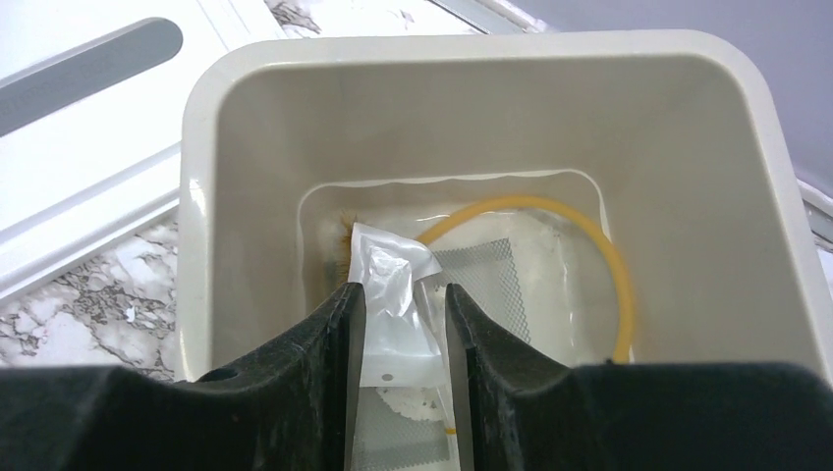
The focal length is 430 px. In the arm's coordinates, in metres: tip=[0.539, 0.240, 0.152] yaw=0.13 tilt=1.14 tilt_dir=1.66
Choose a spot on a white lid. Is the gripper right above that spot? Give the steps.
White lid: pixel (99, 74)
Spot straight below the gripper: (399, 307)
Error right in the image ~ -0.198 m
Error up in the image ~ 0.159 m
Image right, in the arm's axes = (cos(yaw), sin(yaw)) = (cos(0.13), sin(0.13)) = (0.992, 0.130)
Image up, in the arm's axes = (-sin(yaw), cos(yaw)) = (-0.130, 0.992)
Move = error right * image right + error up * image up = -0.198 * (0.992, 0.130) + 0.159 * (-0.130, 0.992) = (-0.217, 0.132) m
Goal = tip + move = (0.539, 0.240) + (-0.217, 0.132) = (0.322, 0.372) m
Length of the move = sqrt((-0.217)**2 + 0.132**2) = 0.254 m
Lined up (within 0.02 m)? 0.254 >= 0.02, so no
